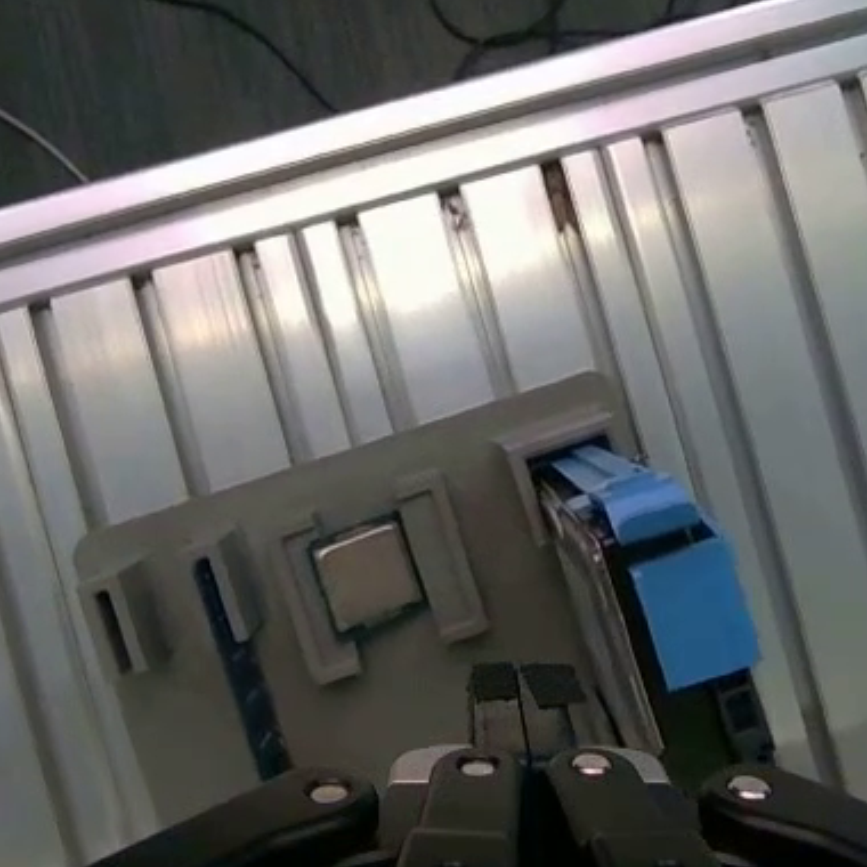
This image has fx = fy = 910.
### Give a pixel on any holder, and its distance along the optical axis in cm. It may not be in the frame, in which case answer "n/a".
227,539, 31.8cm

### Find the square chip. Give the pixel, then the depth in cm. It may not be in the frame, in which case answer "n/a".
363,578, 32.0cm

